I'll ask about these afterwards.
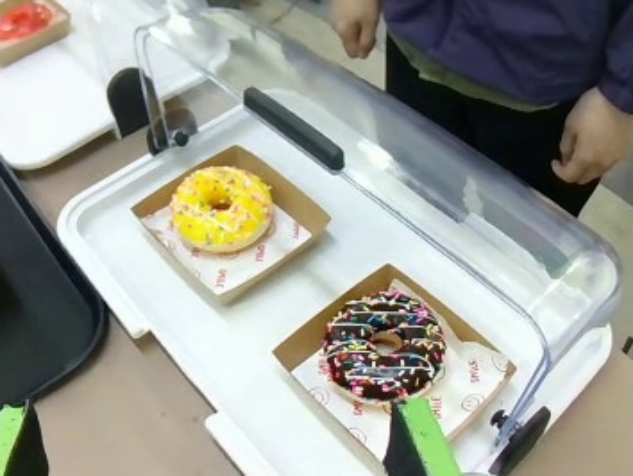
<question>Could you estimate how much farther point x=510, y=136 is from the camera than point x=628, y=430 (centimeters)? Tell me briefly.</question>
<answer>My estimate is 24.4 centimetres.</answer>
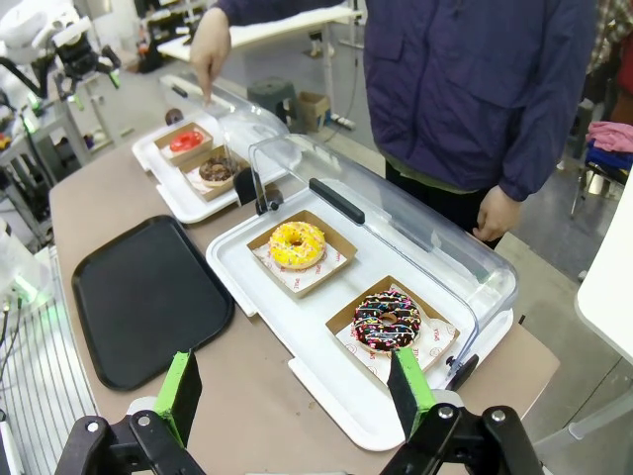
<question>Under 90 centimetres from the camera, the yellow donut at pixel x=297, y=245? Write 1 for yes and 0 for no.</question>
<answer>1</answer>
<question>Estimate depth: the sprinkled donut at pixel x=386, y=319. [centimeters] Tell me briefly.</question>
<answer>Approximately 47.8 centimetres.</answer>
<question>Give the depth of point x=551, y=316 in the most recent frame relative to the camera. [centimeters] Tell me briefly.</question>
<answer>Depth: 123.2 centimetres.</answer>
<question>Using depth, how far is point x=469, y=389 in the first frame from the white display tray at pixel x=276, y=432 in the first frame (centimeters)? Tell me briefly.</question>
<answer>14.6 centimetres or so.</answer>
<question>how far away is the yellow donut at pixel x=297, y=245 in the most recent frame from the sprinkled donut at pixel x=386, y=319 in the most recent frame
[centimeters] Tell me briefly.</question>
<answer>Approximately 19.1 centimetres.</answer>
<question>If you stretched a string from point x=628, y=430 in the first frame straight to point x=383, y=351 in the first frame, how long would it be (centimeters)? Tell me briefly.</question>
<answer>Straight line: 20.6 centimetres.</answer>
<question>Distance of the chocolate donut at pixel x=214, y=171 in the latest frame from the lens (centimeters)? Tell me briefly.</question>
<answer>About 76.3 centimetres.</answer>
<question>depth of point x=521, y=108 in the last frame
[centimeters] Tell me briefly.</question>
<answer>I'd estimate 42.7 centimetres.</answer>
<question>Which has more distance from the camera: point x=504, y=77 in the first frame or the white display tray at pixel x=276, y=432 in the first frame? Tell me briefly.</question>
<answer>Point x=504, y=77 in the first frame is further.</answer>
